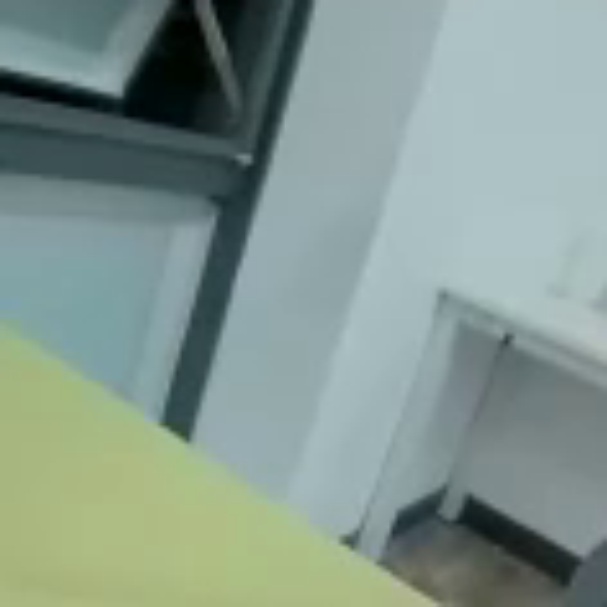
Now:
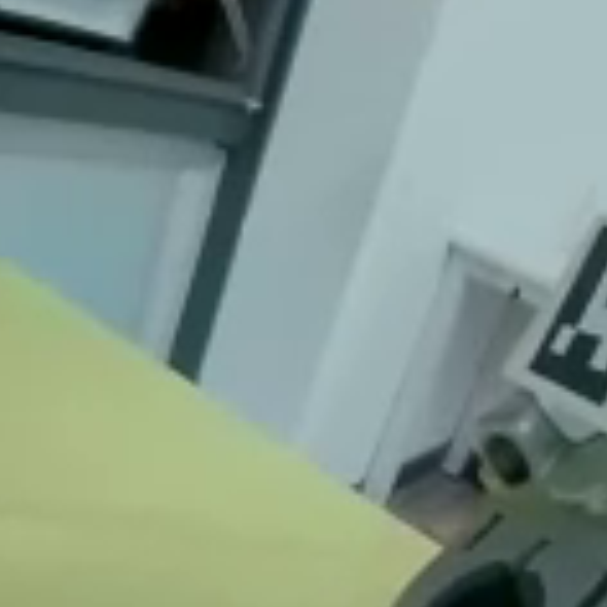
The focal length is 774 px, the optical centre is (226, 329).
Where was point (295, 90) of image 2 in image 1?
[286, 143]
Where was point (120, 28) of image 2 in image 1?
[112, 85]
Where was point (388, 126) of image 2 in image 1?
[379, 179]
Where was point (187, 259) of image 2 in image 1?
[180, 316]
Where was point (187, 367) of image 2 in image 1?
[181, 426]
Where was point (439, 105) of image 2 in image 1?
[429, 157]
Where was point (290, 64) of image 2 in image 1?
[281, 118]
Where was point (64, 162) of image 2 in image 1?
[58, 219]
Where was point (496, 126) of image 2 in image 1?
[485, 175]
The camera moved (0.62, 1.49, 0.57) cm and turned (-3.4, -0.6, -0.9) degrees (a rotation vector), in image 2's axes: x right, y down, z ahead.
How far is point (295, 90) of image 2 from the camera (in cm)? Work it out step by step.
In image 1: (286, 143)
Lens distortion: too large to triangulate
Depth: about 134.0 cm
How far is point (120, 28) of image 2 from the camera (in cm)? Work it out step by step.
In image 1: (112, 85)
Lens distortion: too large to triangulate
Depth: about 148.3 cm
